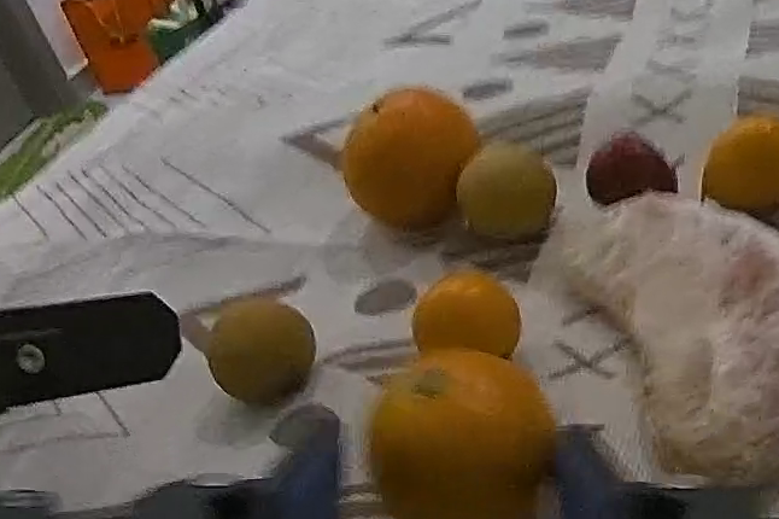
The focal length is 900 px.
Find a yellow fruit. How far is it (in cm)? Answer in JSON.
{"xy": [464, 429], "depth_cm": 13.4}
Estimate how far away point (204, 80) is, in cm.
42.0
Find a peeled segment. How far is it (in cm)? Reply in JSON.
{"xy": [725, 320], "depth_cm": 17.9}
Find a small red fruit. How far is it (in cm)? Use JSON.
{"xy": [625, 167], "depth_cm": 23.0}
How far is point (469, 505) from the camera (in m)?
0.135
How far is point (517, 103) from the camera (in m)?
0.293
